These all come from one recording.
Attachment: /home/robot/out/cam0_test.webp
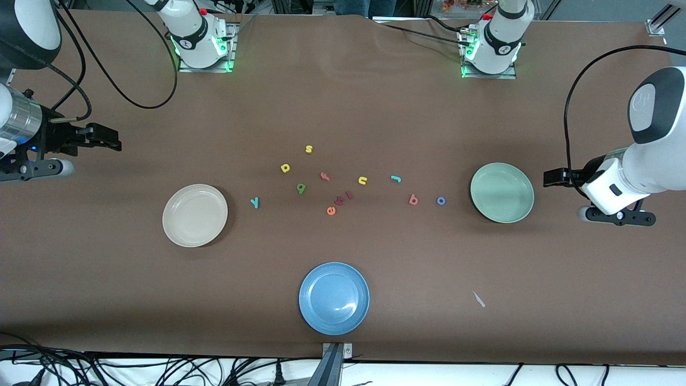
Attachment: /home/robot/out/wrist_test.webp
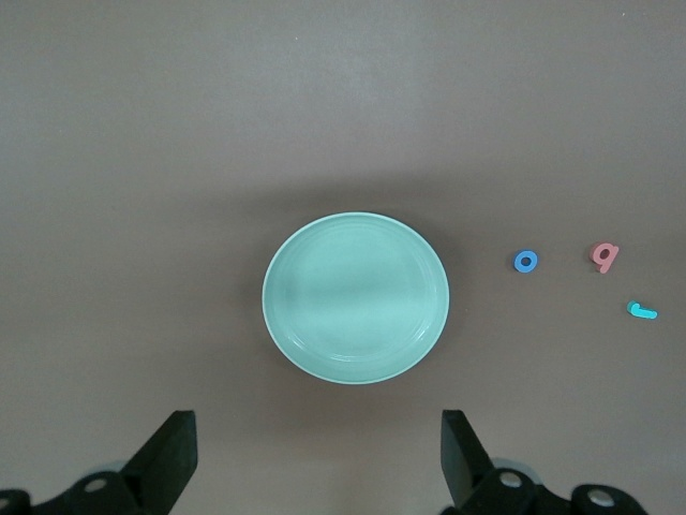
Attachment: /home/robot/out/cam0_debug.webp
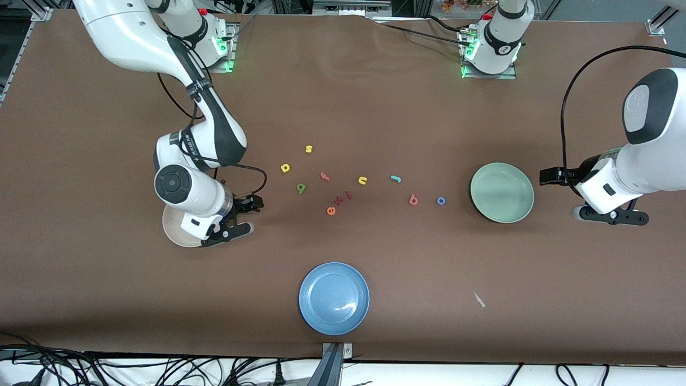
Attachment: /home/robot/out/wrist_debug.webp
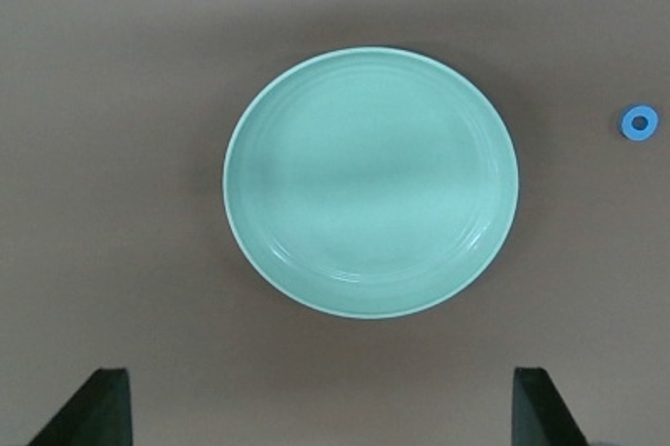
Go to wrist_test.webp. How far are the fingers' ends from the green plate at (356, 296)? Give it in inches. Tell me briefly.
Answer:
About 11.7 inches straight-line.
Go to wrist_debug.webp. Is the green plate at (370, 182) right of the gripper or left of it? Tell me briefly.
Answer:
The answer is right.
